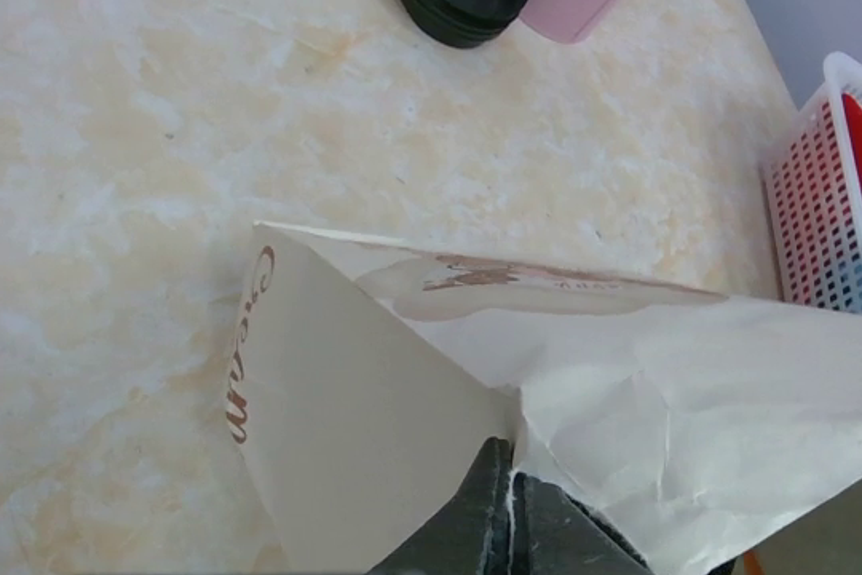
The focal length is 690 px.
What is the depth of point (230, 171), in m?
0.366
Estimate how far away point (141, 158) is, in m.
0.343
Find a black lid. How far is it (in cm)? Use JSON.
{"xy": [474, 19], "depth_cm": 46.7}
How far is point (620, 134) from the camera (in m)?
0.562
